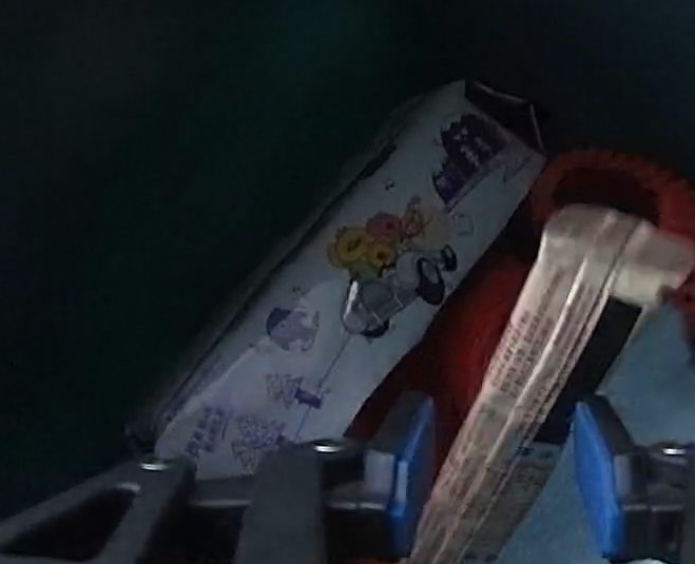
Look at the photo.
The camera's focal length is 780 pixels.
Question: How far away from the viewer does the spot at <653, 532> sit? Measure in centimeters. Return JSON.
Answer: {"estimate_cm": 8.9}

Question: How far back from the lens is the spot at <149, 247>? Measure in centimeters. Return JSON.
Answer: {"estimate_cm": 26.7}

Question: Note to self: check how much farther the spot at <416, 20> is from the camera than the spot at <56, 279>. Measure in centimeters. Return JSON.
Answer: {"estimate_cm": 3.7}

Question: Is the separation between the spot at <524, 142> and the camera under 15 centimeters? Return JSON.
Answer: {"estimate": false}

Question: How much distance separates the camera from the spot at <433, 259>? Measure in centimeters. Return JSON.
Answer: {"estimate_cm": 28.3}

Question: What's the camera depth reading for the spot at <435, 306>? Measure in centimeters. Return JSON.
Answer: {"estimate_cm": 28.0}

